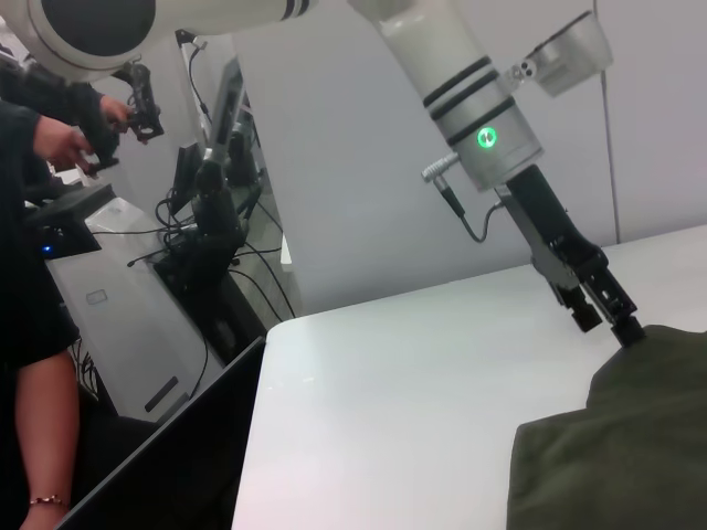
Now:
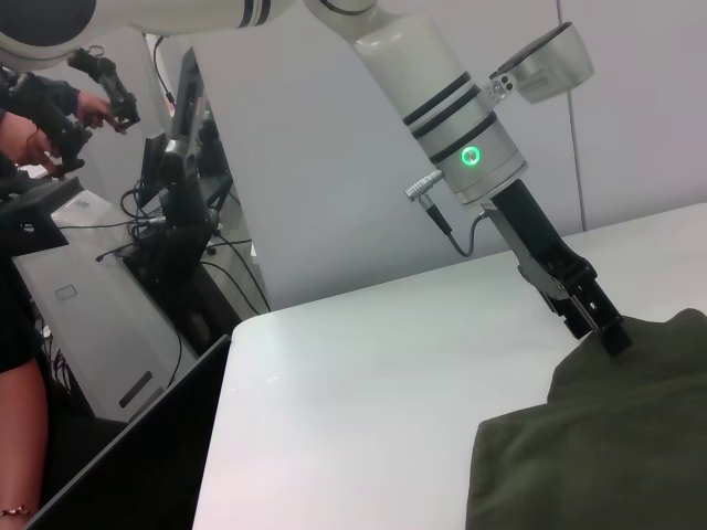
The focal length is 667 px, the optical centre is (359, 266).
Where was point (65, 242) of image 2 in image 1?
[98, 247]
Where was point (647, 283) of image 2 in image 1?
[685, 294]
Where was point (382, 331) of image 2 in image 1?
[417, 336]
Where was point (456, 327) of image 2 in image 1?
[491, 333]
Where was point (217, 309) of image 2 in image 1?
[242, 317]
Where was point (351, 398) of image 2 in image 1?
[388, 399]
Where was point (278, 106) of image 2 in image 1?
[318, 114]
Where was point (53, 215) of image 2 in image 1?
[87, 221]
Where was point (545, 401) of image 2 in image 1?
[583, 406]
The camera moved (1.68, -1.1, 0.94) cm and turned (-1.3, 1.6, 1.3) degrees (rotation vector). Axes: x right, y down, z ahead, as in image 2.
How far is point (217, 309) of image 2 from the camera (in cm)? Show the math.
Same point in image 1: (242, 317)
Lens distortion: small
Without the rotation = (242, 317) rotated by (1.3, -1.6, -1.3) degrees = (224, 305)
Shift in x = 224 - 217 = 7 px, too small to triangulate
Depth by eye ~ 168.3 cm
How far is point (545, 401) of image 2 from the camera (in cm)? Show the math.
Same point in image 1: (583, 406)
Lens distortion: small
Without the rotation = (583, 406) rotated by (1.3, -1.6, -1.3) degrees = (564, 384)
Shift in x = 564 - 545 = 19 px
Pixels from centre = 564 - 359 = 205 px
Depth = (focal length * move right - pixels from centre * move ahead) / shift = (667 * 1.68 - 205 * 0.94) / 19 = (1120.56 - 192.7) / 19 = 927.86 / 19 = 48.8 cm
